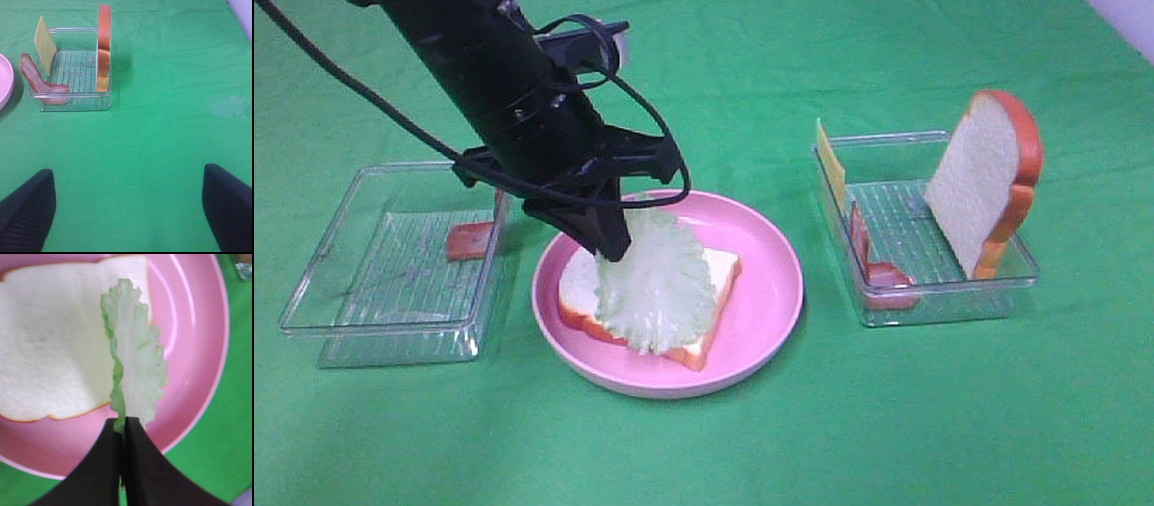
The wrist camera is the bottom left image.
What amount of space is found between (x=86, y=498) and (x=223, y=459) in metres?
0.255

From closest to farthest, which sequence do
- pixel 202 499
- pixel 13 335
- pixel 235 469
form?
pixel 202 499 < pixel 13 335 < pixel 235 469

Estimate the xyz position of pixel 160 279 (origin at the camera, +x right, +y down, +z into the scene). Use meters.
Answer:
(0.028, -0.080, 0.204)

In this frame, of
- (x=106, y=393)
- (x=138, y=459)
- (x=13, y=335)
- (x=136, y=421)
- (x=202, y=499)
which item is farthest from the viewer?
(x=106, y=393)

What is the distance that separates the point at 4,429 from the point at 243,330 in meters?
0.229

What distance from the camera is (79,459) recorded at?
0.197 m

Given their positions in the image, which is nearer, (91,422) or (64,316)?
(64,316)

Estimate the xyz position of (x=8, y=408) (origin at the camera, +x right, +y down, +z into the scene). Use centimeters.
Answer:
(-7.5, 1.8, 16.5)

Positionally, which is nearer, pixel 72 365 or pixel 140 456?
pixel 140 456

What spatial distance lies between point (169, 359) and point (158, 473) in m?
0.160

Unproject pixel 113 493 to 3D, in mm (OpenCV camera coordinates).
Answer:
(-3, 28, 65)

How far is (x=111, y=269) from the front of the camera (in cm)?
17.2

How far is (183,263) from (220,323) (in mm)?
56

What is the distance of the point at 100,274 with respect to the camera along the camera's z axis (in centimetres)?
16.8

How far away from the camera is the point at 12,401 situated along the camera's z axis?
6.50 inches

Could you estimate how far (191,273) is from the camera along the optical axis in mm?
204

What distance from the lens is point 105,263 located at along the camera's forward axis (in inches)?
6.70

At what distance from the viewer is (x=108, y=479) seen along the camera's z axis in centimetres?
7.2

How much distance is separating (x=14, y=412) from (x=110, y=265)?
0.115 meters

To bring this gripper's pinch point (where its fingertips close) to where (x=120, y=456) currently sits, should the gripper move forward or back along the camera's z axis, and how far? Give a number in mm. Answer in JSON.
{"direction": "back", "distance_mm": 21}

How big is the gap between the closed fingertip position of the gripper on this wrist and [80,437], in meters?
0.090

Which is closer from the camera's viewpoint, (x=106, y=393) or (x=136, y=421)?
(x=136, y=421)

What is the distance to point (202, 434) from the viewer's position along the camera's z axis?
0.265 meters

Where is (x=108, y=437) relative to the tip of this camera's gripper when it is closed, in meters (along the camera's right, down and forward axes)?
(-0.004, -0.005, -0.024)

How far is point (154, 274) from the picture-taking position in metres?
0.201

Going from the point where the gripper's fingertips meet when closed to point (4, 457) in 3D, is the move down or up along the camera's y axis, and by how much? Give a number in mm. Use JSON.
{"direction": "down", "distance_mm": 22}
